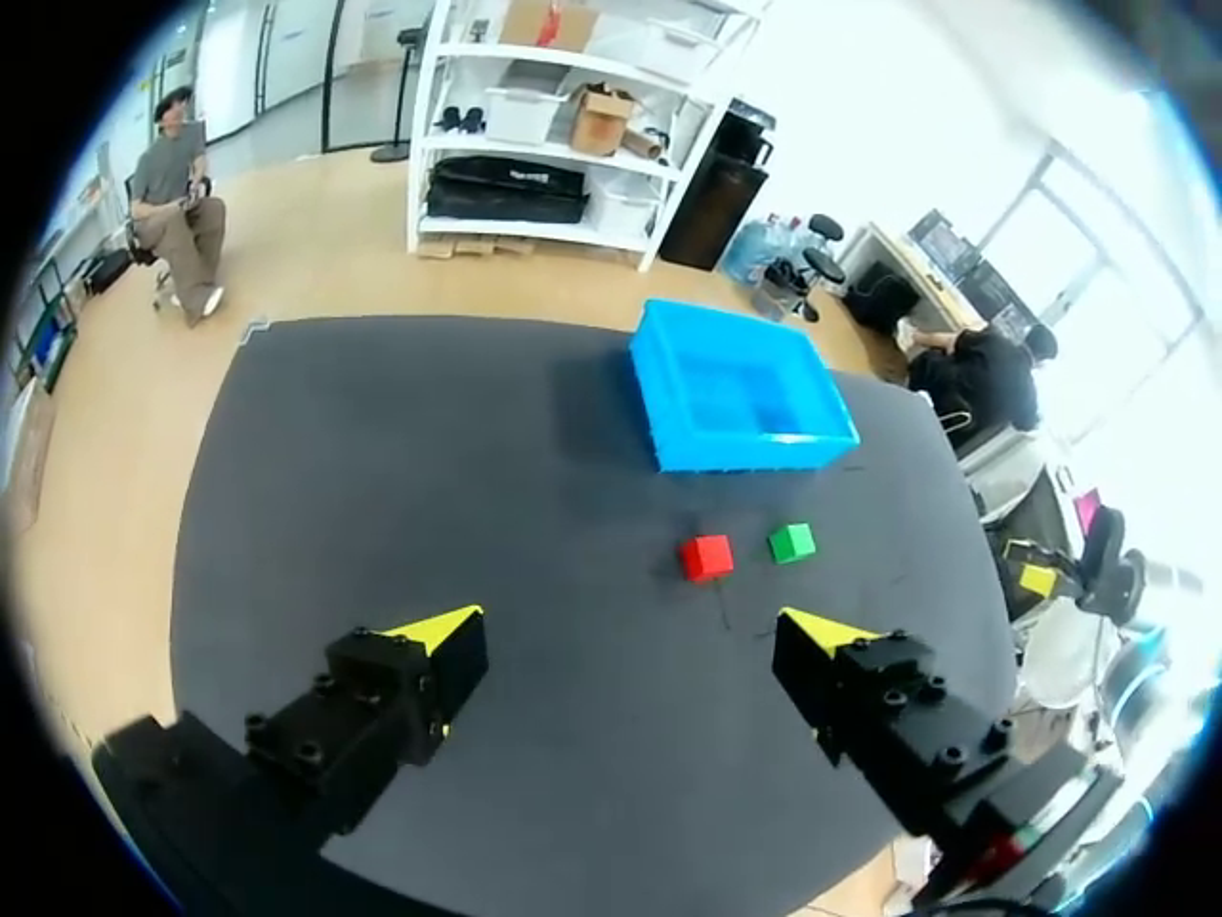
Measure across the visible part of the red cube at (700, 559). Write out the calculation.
Actual size ≈ 3.9 cm
Edge pixels: (684, 565), (730, 550)
Apparent size = sqrt((730 - 684)^2 + (565 - 550)^2) = 48 px
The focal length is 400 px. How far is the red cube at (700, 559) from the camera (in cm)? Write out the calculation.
Distance from the camera = focal length * actual size / apparent size = 400 * 3.9 / 48 = 32.5 cm
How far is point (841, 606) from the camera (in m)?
0.36
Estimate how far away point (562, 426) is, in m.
0.36
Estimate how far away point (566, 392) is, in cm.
38.0
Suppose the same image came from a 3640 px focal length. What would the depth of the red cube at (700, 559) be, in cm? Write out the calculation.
Distance from the camera = focal length * actual size / apparent size = 3640 * 3.9 / 48 = 295.8 cm
